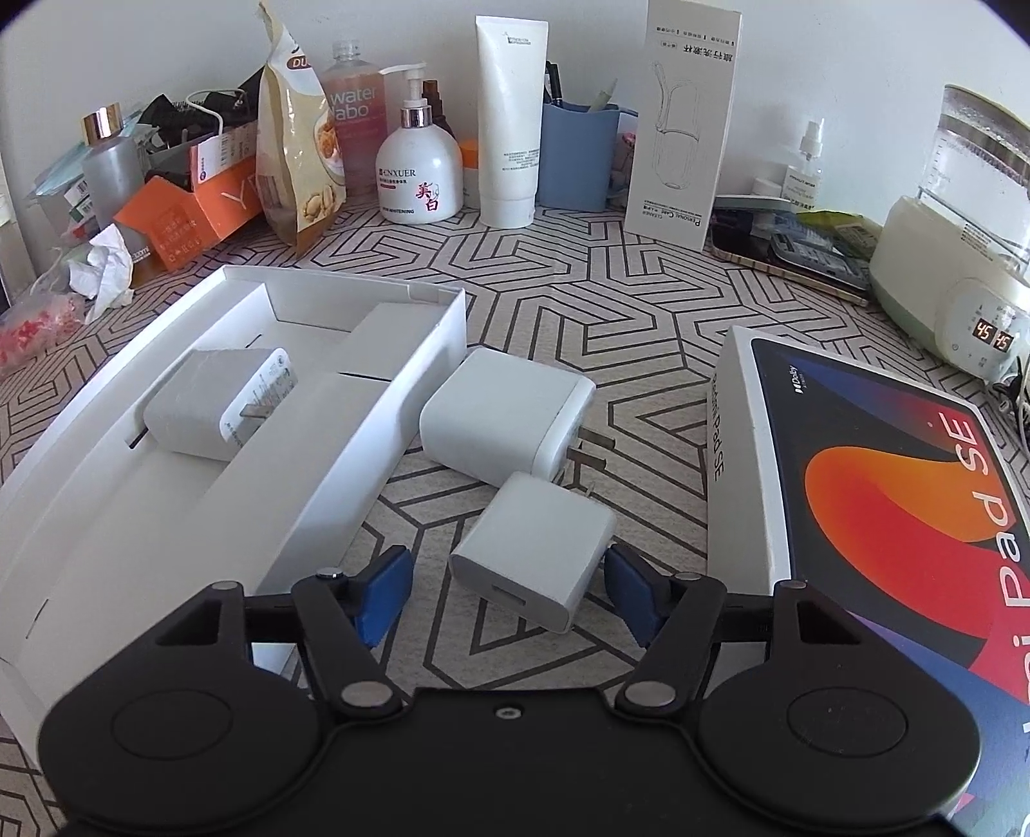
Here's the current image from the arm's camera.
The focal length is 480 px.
Question: Once the picture is rotated 180 degrees, which would have the larger top-origin y pixel value, the larger white charger at (505, 412) or the small white charger at (534, 554)? Return JSON.
Answer: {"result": "the larger white charger"}

Question: If the photo is rotated 90 degrees clockwise, which ends up farther left: the larger white charger at (505, 412) or the small white charger at (534, 554)? Return JSON.
Answer: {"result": "the small white charger"}

